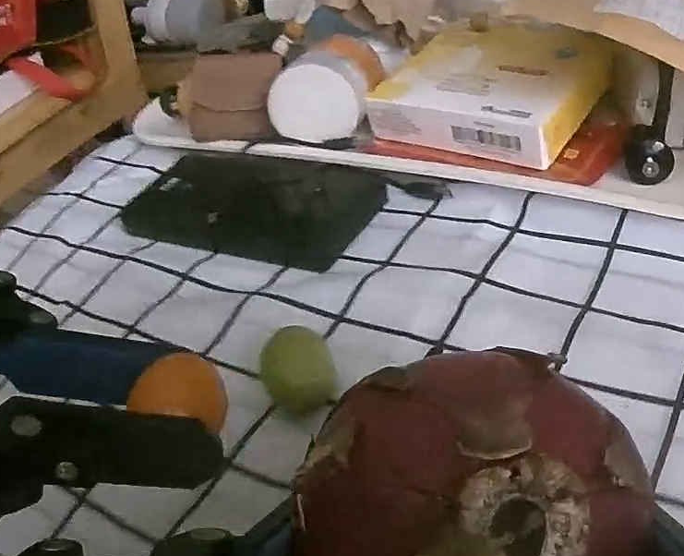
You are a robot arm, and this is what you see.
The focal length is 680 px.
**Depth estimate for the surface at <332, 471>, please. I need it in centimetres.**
11.0 centimetres

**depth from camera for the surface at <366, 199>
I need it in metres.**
0.338 metres

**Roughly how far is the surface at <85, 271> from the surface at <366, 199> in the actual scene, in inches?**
6.2 inches

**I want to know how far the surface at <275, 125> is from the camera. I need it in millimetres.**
385 millimetres

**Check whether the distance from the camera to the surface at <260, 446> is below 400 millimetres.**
yes

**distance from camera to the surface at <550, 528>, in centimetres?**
9.2 centimetres

